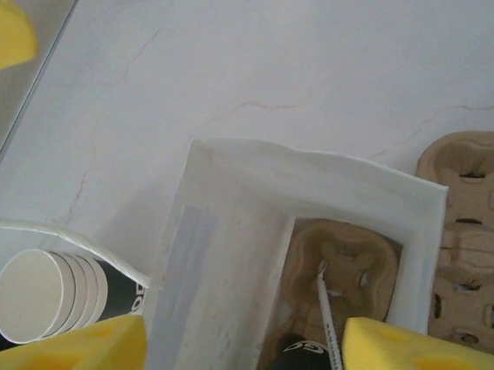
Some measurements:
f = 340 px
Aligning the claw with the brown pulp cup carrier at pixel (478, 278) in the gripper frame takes 208 millimetres to the right and 118 millimetres down.
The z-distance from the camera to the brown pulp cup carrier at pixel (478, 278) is 302 millimetres.
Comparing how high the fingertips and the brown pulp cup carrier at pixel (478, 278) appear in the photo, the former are lower.
